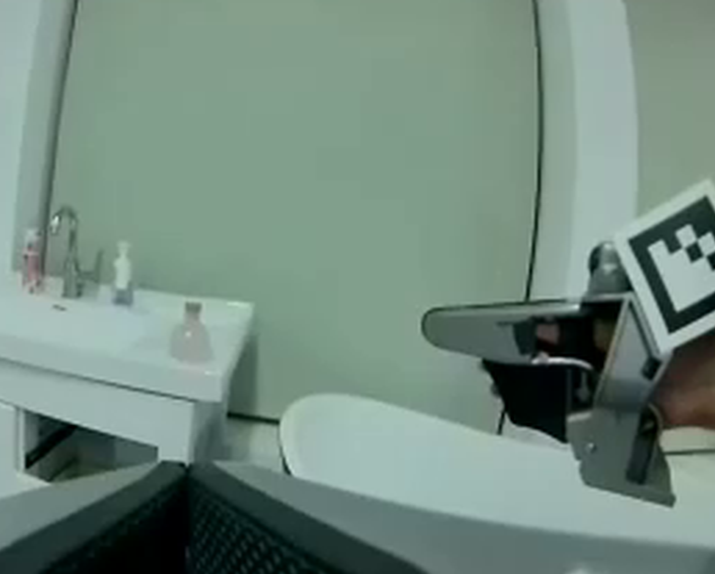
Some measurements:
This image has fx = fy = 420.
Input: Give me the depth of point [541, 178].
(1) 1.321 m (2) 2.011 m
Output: (1) 1.321 m
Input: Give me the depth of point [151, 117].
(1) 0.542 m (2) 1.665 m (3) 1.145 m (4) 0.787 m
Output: (3) 1.145 m
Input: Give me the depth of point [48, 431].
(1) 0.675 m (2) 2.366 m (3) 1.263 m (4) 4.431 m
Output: (1) 0.675 m
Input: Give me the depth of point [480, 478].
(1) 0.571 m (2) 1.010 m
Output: (2) 1.010 m
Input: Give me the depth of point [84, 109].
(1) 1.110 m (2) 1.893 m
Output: (1) 1.110 m
